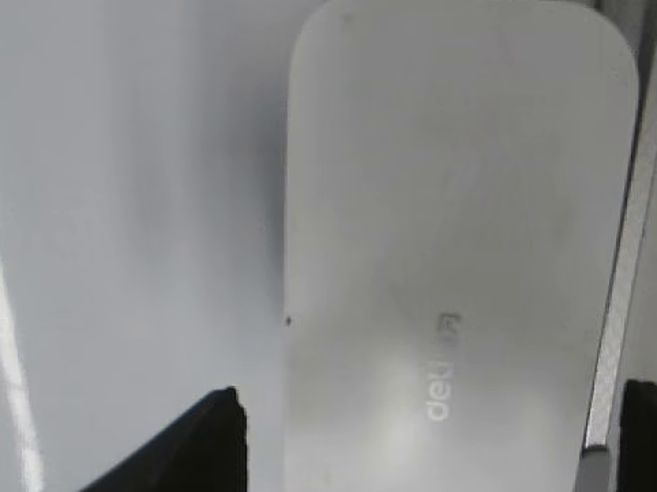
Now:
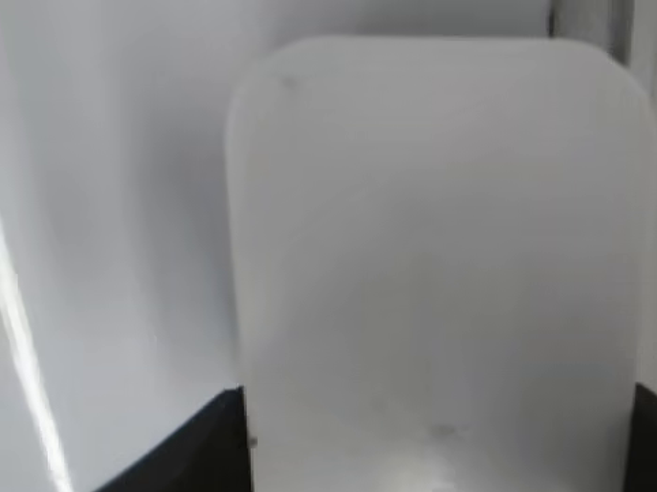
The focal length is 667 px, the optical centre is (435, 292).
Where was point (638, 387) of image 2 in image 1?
on the gripper
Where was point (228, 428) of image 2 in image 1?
on the gripper
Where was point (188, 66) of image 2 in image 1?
out of view
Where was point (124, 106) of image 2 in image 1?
out of view
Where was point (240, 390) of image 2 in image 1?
on the gripper
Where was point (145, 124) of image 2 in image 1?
out of view
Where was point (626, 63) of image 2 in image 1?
out of view
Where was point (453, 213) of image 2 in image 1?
out of view
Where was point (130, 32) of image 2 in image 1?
out of view
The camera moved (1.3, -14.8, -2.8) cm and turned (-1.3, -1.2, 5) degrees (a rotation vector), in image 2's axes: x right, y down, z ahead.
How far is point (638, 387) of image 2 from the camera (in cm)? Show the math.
In image 1: it moves with the camera, so can't triangulate
Depth ≈ 11.5 cm
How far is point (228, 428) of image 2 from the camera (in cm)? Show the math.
In image 1: it moves with the camera, so can't triangulate
Depth ≈ 10.2 cm
